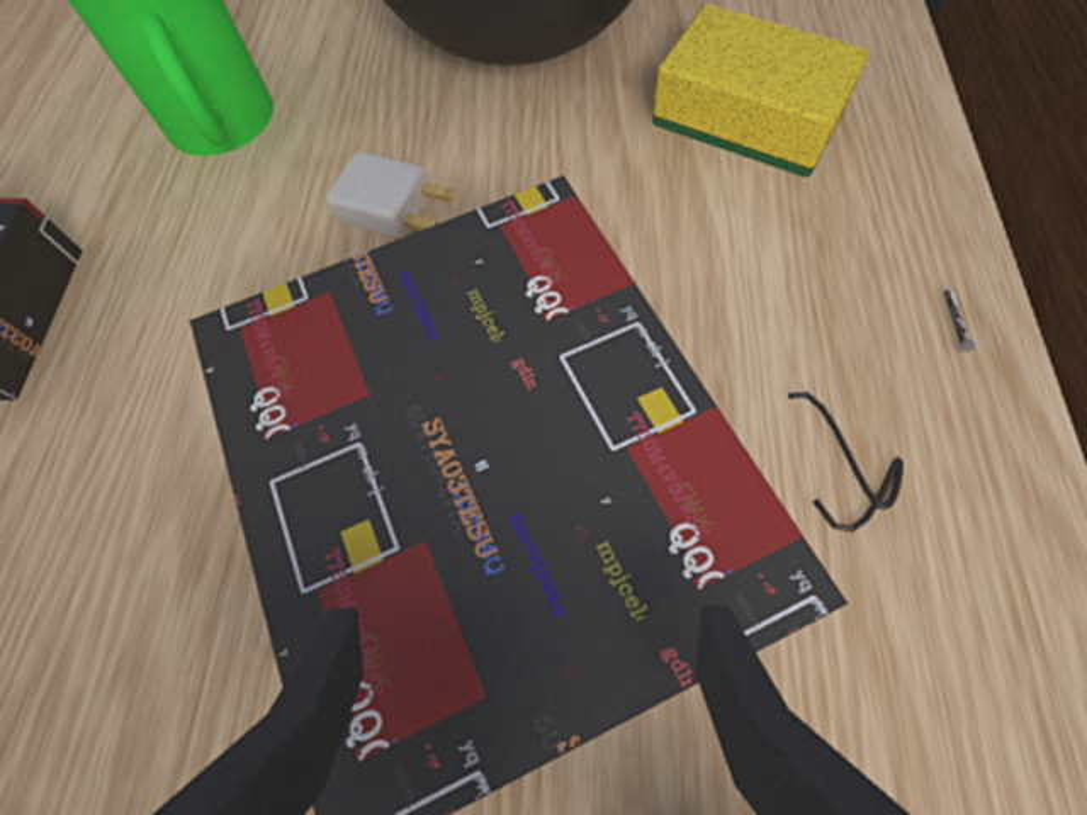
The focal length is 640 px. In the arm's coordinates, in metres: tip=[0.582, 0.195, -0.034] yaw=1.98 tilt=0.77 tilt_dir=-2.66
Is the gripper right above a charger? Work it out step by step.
Charger: at (384, 196)
Where the gripper would land if lowered straight down: (538, 654)
Gap right in the picture ~ -0.081 m
Gap up in the picture ~ 0.224 m
Picture right, in the arm's axes = (cos(yaw), sin(yaw)) = (cos(1.98), sin(1.98)) = (-0.398, 0.917)
Picture up, in the arm's axes = (-sin(yaw), cos(yaw)) = (-0.917, -0.398)
Move = gap right * picture right + gap up * picture up = -0.081 * (-0.398, 0.917) + 0.224 * (-0.917, -0.398) = (-0.173, -0.163) m
Target = tip + move = (0.582, 0.195) + (-0.173, -0.163) = (0.409, 0.032) m
Distance to move = sqrt((-0.173)**2 + (-0.163)**2) = 0.238 m
Lined up (within 0.02 m)? 0.238 >= 0.02, so no
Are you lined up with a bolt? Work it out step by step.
Bolt: at (958, 323)
Where the gripper would land if lowered straight down: (538, 654)
Gap right in the picture ~ 0.188 m
Gap up in the picture ~ 0.145 m
Picture right, in the arm's axes = (cos(yaw), sin(yaw)) = (cos(1.98), sin(1.98)) = (-0.398, 0.917)
Picture up, in the arm's axes = (-sin(yaw), cos(yaw)) = (-0.917, -0.398)
Move = gap right * picture right + gap up * picture up = 0.188 * (-0.398, 0.917) + 0.145 * (-0.917, -0.398) = (-0.208, 0.115) m
Target = tip + move = (0.582, 0.195) + (-0.208, 0.115) = (0.374, 0.310) m
Distance to move = sqrt((-0.208)**2 + 0.115**2) = 0.238 m
Lined up (within 0.02 m)? 0.238 >= 0.02, so no
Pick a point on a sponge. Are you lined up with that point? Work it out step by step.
Sponge: at (756, 89)
Where the gripper would land if lowered straight down: (538, 654)
Gap right in the picture ~ 0.108 m
Gap up in the picture ~ 0.266 m
Picture right, in the arm's axes = (cos(yaw), sin(yaw)) = (cos(1.98), sin(1.98)) = (-0.398, 0.917)
Picture up, in the arm's axes = (-sin(yaw), cos(yaw)) = (-0.917, -0.398)
Move = gap right * picture right + gap up * picture up = 0.108 * (-0.398, 0.917) + 0.266 * (-0.917, -0.398) = (-0.287, -0.007) m
Target = tip + move = (0.582, 0.195) + (-0.287, -0.007) = (0.295, 0.188) m
Distance to move = sqrt((-0.287)**2 + (-0.007)**2) = 0.287 m
Lined up (within 0.02 m)? 0.287 >= 0.02, so no
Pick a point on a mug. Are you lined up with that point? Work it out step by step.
Mug: at (201, 55)
Where the gripper would land if lowered straight down: (538, 654)
Gap right in the picture ~ -0.173 m
Gap up in the picture ~ 0.290 m
Picture right, in the arm's axes = (cos(yaw), sin(yaw)) = (cos(1.98), sin(1.98)) = (-0.398, 0.917)
Picture up, in the arm's axes = (-sin(yaw), cos(yaw)) = (-0.917, -0.398)
Move = gap right * picture right + gap up * picture up = -0.173 * (-0.398, 0.917) + 0.290 * (-0.917, -0.398) = (-0.197, -0.274) m
Target = tip + move = (0.582, 0.195) + (-0.197, -0.274) = (0.385, -0.079) m
Distance to move = sqrt((-0.197)**2 + (-0.274)**2) = 0.337 m
Lined up (within 0.02 m)? 0.337 >= 0.02, so no
